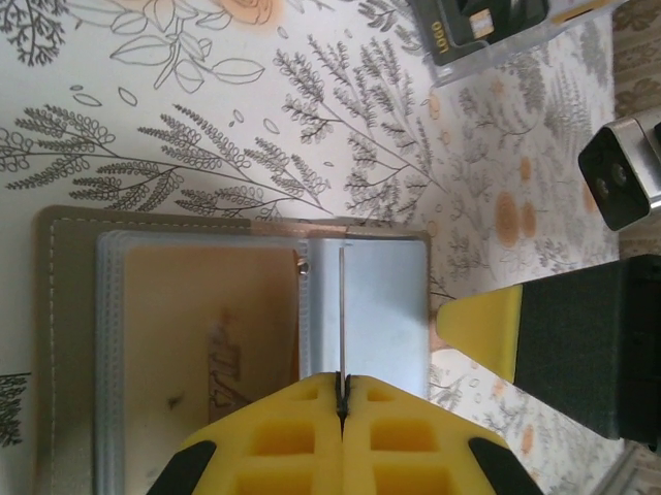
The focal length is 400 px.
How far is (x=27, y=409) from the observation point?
0.092 metres

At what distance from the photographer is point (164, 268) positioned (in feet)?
0.342

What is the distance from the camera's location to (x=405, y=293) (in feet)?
0.585

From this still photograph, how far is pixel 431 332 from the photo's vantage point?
0.205 m

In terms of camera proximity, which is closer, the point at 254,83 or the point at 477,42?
the point at 254,83

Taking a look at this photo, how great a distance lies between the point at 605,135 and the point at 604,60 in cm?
44.5

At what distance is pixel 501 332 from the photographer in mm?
143

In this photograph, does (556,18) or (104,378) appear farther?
(556,18)

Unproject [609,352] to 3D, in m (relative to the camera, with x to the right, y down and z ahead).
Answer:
(0.091, 0.034, 0.131)

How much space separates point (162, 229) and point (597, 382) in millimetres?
142

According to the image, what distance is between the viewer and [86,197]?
0.102 meters

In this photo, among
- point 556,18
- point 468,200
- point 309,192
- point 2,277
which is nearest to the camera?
point 2,277

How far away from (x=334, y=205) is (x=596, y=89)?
470mm

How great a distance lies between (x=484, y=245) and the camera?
255mm

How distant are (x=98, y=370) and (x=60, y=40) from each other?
8.2 cm

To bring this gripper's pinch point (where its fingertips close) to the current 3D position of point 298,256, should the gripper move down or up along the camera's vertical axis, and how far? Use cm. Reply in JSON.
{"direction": "up", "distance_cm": 3.2}

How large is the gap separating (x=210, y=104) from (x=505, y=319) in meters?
0.124

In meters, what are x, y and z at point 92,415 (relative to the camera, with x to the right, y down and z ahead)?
(-0.057, 0.039, 0.093)

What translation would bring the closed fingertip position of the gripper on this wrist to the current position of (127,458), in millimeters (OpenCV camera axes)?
(-52, 17, 4)

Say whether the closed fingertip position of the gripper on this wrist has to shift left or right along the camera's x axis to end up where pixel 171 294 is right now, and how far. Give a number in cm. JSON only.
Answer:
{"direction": "left", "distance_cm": 4.4}

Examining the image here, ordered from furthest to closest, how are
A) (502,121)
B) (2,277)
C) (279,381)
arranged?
(502,121), (279,381), (2,277)

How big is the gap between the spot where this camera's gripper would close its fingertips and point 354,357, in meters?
0.063

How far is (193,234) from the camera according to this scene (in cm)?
11.2

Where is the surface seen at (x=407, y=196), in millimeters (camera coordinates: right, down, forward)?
(36, -26, 199)

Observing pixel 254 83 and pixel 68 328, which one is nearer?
pixel 68 328

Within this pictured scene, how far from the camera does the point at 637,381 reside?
0.430 feet
